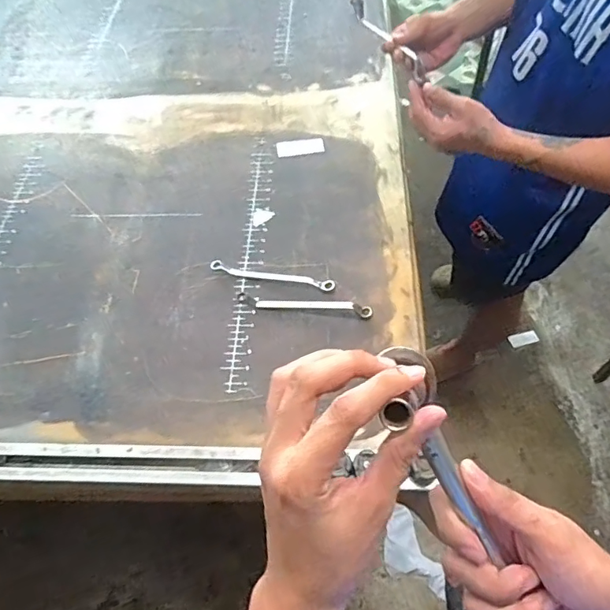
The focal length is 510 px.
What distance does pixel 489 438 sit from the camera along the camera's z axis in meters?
1.469

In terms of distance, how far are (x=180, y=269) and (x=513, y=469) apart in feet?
3.692

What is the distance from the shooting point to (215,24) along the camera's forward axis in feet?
4.202

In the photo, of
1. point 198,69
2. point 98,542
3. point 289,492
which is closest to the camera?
point 289,492

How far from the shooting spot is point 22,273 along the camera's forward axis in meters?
0.869

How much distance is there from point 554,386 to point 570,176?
112.2 centimetres

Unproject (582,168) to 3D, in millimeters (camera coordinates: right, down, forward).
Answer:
(374, -184, 683)

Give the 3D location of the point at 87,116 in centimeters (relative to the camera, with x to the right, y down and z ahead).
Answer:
(-47.4, -41.0, 110.5)

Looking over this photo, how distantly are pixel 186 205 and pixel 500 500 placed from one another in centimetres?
79.4

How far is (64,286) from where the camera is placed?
0.850m

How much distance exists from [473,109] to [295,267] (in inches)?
14.44

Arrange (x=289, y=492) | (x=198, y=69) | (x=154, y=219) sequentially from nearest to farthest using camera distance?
(x=289, y=492), (x=154, y=219), (x=198, y=69)

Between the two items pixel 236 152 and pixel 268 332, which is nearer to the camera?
pixel 268 332

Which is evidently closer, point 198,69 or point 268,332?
point 268,332

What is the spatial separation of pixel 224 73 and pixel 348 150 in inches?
15.45

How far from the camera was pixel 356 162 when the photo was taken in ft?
3.295

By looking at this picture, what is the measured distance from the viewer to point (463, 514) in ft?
1.005

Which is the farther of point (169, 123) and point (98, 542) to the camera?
point (98, 542)

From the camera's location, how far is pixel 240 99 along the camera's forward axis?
111.8cm

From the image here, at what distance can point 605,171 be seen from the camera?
0.681 metres

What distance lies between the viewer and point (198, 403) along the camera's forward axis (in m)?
0.742

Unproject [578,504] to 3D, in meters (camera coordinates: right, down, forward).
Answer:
(0.774, 0.567, 1.441)

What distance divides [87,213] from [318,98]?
21.68 inches
